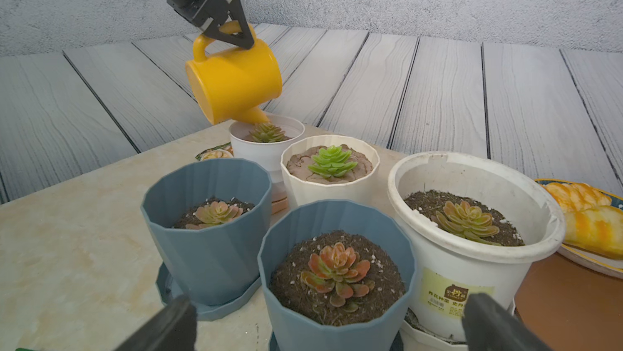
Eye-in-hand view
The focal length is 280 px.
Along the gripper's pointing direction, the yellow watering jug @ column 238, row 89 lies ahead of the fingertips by 33 cm.
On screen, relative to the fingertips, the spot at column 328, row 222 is higher.
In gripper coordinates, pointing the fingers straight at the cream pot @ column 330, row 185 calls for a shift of 1 cm to the left and 10 cm down.
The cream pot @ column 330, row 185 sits 23 cm from the gripper's fingertips.
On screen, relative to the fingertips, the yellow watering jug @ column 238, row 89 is higher.
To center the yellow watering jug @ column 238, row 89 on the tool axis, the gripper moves 14 cm to the left and 3 cm down.
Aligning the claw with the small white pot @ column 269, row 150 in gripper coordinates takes 10 cm to the left and 12 cm down.
